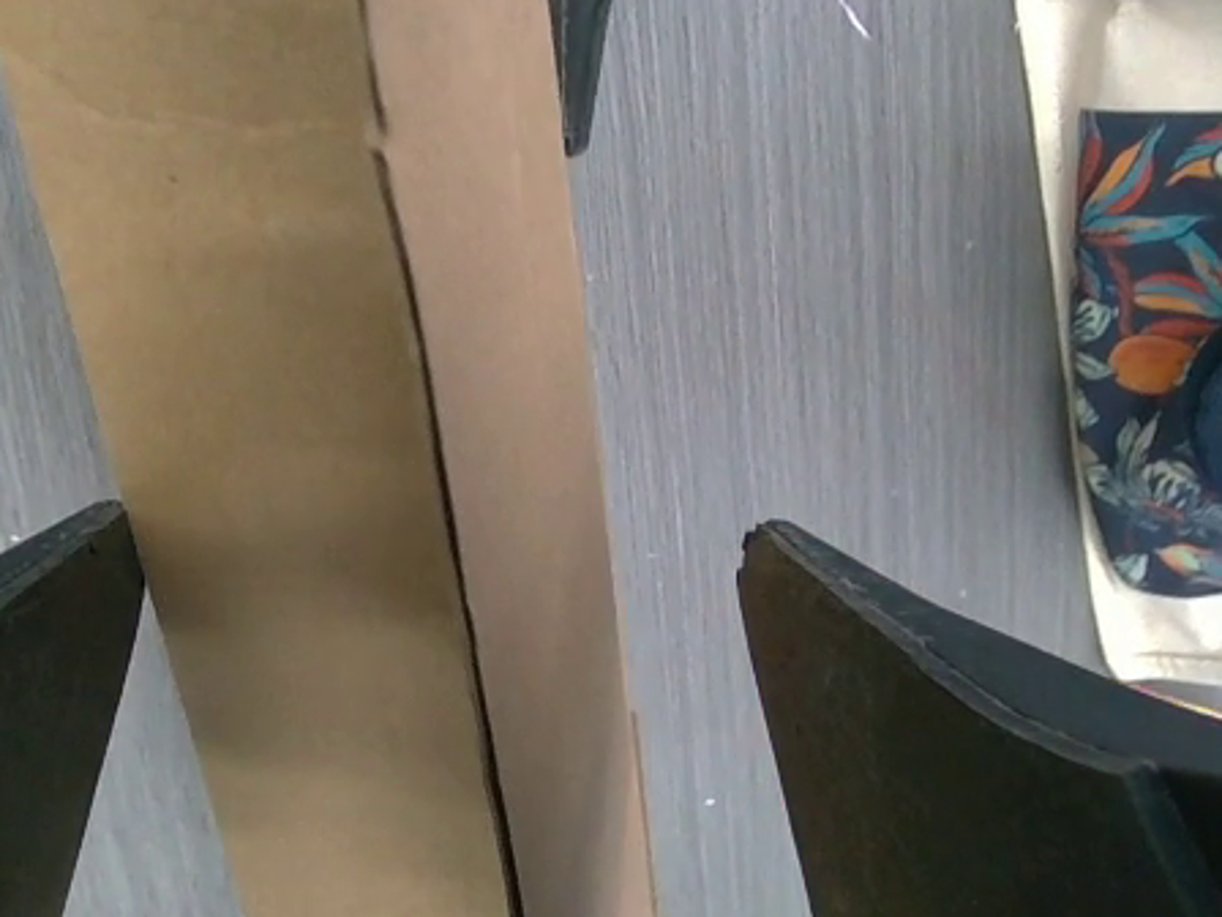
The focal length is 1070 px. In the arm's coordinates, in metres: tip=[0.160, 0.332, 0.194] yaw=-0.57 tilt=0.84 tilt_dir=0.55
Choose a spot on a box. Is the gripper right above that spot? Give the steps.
Box: at (268, 12)
Spot straight below the gripper: (175, 382)
Gap right in the picture ≈ -0.032 m, ignoring height (the point only appears right of the landing spot because of the viewpoint)
Gap up in the picture ≈ 0.061 m
Picture right, in the arm's axes = (cos(yaw), sin(yaw)) = (cos(-0.57), sin(-0.57)) = (0.842, -0.540)
Picture up, in the arm's axes = (-sin(yaw), cos(yaw)) = (0.540, 0.842)
Move = gap right × picture right + gap up × picture up = -0.032 × (0.842, -0.540) + 0.061 × (0.540, 0.842) = (0.006, 0.069) m
Goal = tip + move = (0.160, 0.332) + (0.006, 0.069) = (0.166, 0.401) m
Length of the move = √(0.006² + 0.069²) = 0.069 m
Lined up (within 0.02 m)? 0.069 ≥ 0.02, so no
